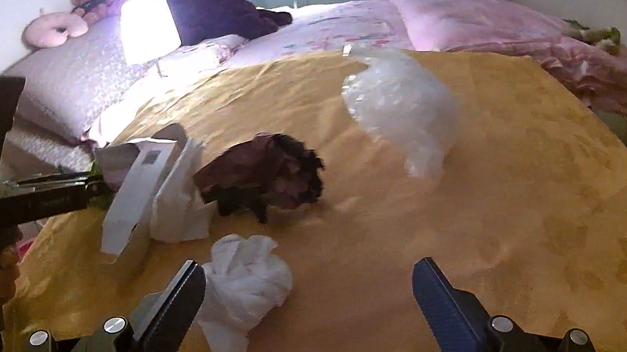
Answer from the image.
Q: If the arm drove the camera straight at either of the tissue seen at (x=246, y=285) or the dried flowers seen at (x=273, y=170) at the same speed, which would leave more time to stop before impact?
A: the dried flowers
Q: Consider two claims. First: the dried flowers seen at (x=273, y=170) is farther from the lens than the tissue seen at (x=246, y=285). Second: the tissue seen at (x=246, y=285) is farther from the lens than the dried flowers seen at (x=273, y=170). Which one is correct, the second claim or the first claim?
A: the first claim
